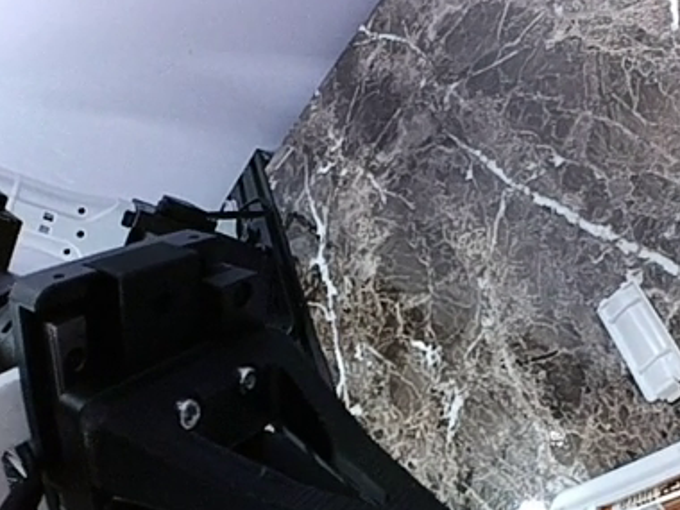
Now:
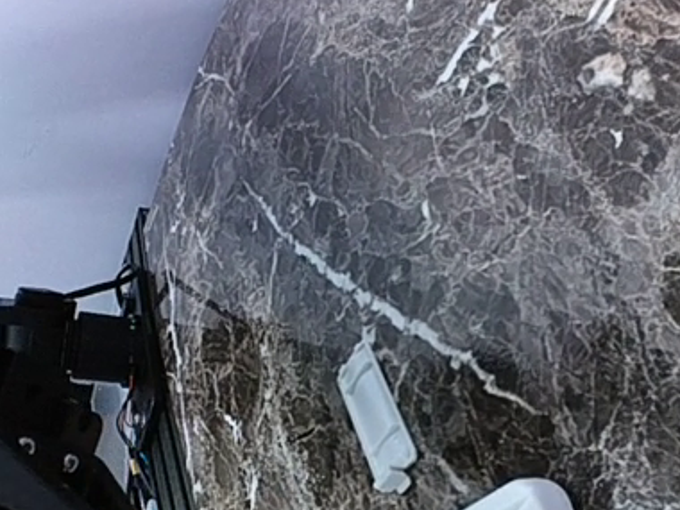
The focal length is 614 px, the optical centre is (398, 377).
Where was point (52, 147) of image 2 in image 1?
[193, 69]
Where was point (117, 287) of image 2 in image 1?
[239, 218]
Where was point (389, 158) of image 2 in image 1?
[658, 141]
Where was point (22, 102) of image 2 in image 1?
[175, 18]
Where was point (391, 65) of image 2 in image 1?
[656, 68]
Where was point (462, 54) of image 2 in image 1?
out of view
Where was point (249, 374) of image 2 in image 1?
[458, 304]
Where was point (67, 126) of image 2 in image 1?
[213, 52]
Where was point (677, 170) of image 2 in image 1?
out of view
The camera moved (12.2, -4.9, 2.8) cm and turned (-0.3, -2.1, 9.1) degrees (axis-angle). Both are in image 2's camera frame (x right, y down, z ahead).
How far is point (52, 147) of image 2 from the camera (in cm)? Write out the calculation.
Match in image 1: (193, 69)
Lens distortion: too large to triangulate
Depth: about 55.3 cm
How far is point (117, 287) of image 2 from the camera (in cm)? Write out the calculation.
Match in image 1: (239, 218)
Lens distortion: too large to triangulate
Depth: about 57.8 cm
